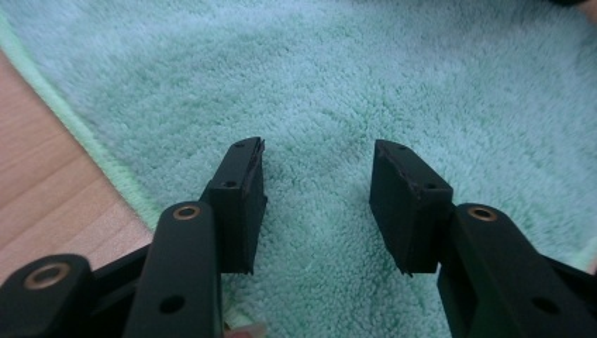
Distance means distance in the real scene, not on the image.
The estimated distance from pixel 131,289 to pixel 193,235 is 1.7 cm.
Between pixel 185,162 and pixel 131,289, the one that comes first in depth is pixel 131,289.
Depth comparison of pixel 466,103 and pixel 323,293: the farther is pixel 466,103.
